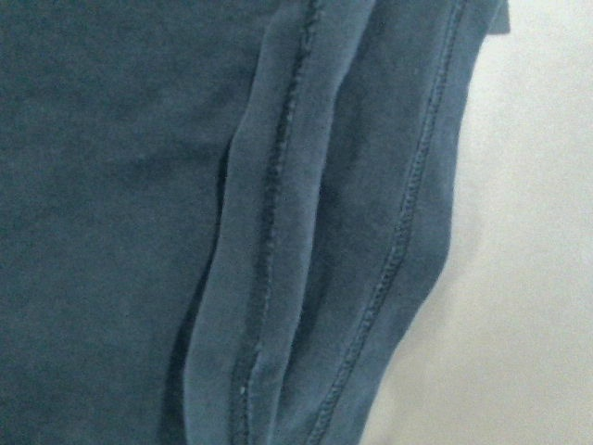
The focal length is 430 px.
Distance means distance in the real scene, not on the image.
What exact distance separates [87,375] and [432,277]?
11.9 centimetres

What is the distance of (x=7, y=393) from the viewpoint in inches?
5.19

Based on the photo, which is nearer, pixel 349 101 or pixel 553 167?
pixel 349 101

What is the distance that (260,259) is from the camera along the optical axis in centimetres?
14.1

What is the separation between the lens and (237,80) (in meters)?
0.14

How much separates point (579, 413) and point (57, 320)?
0.21 meters

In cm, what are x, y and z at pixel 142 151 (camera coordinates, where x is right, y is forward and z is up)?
(-4.9, 13.5, 2.2)

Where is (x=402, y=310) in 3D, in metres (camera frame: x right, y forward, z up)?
(0.038, 0.154, -0.032)

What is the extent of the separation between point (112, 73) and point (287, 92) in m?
0.05

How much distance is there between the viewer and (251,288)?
0.14 meters

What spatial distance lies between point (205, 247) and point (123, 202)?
1.15 inches

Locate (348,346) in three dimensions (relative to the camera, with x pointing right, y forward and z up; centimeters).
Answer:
(1.8, 15.0, -4.4)

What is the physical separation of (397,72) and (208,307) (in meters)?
0.10

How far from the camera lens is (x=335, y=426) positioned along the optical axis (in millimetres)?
156

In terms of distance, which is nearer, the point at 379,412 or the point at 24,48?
the point at 24,48

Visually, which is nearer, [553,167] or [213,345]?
[213,345]

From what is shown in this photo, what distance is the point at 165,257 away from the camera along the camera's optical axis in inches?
5.49

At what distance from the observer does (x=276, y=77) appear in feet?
0.46

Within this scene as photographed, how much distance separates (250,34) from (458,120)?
0.268ft

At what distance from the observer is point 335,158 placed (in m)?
0.15

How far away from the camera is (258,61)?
141mm
